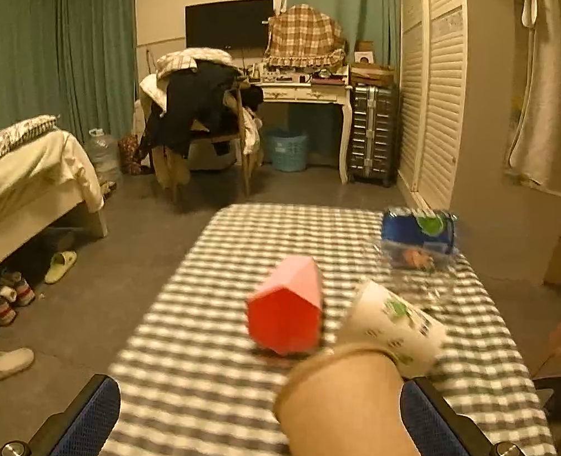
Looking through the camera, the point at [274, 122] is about 2.75 meters away.
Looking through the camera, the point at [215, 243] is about 0.48 meters away.
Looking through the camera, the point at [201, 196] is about 2.19 meters away.
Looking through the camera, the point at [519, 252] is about 1.26 meters away.
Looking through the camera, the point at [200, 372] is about 0.26 meters away.
